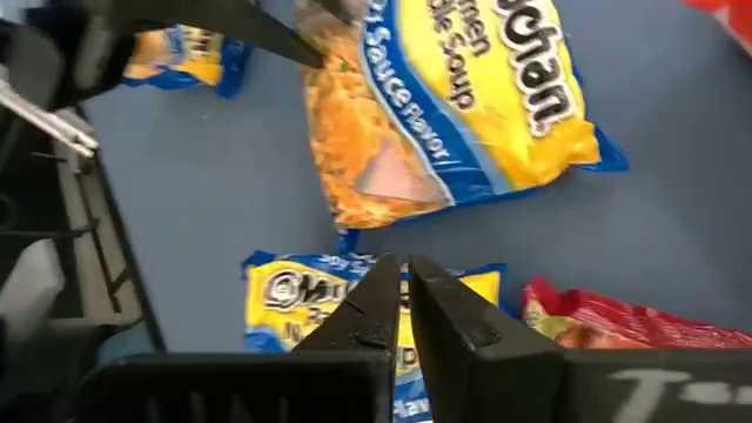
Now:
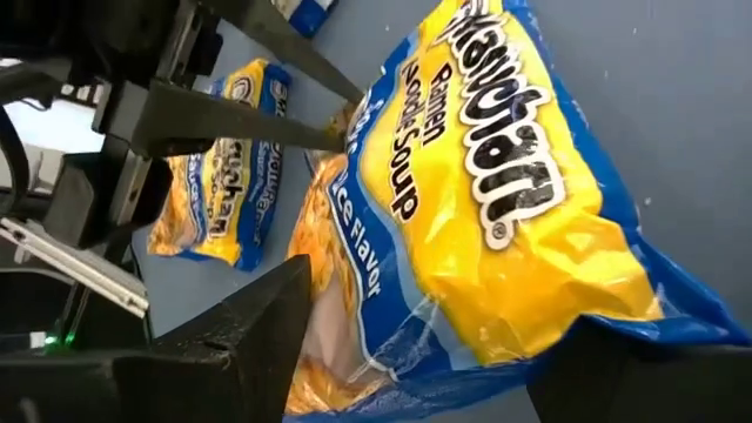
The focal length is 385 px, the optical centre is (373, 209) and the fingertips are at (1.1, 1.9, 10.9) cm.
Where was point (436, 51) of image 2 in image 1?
out of view
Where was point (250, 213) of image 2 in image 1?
[232, 41]
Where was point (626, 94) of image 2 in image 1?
out of view
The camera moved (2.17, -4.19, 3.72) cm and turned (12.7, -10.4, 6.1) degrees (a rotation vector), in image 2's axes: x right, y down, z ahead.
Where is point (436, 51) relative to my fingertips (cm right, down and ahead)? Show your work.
Match in image 1: out of view, so can't triangulate
Depth ≈ 12.1 cm
Right of the camera = (x - centre x) · depth / focal length = (436 - 373) · 12.1 / 385 = 2.0 cm
Down from the camera = (y - centre y) · depth / focal length = (51 - 209) · 12.1 / 385 = -5.0 cm
From the fingertips = (right, down, depth) - fingertips = (2.0, -5.0, 12.1) - (1.1, 1.9, 10.9) = (0.9, -6.9, 1.2) cm
Between the fingers? no
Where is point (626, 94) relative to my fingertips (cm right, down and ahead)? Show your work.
Match in image 1: out of view, so can't triangulate
Depth ≈ 10.7 cm
Right of the camera = (x - centre x) · depth / focal length = (626 - 373) · 10.7 / 385 = 7.0 cm
Down from the camera = (y - centre y) · depth / focal length = (94 - 209) · 10.7 / 385 = -3.2 cm
From the fingertips = (right, down, depth) - fingertips = (7.0, -3.2, 10.7) - (1.1, 1.9, 10.9) = (5.9, -5.1, -0.2) cm
Between the fingers? no
